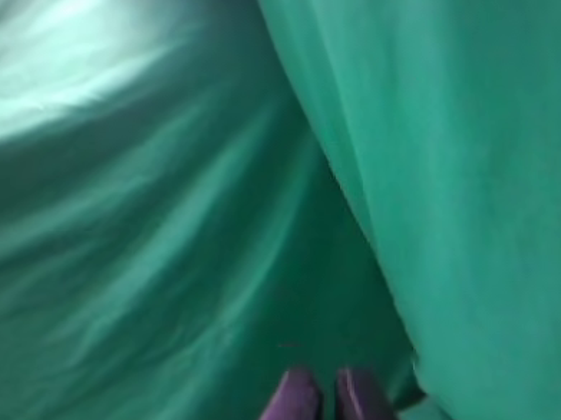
what's the real distance pixel (x=13, y=121) to pixel (x=210, y=260)
I need it in mm. No need to be exact. Format: JSON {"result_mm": 221}
Find the distance between pixel (x=461, y=341) and the camera. I need it in mm. No need to be exact. Format: JSON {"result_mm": 501}
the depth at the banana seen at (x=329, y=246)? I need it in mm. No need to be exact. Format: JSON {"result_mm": null}
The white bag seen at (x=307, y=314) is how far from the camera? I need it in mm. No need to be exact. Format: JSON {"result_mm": null}
Point to the backdrop. Format: JSON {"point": [81, 247]}
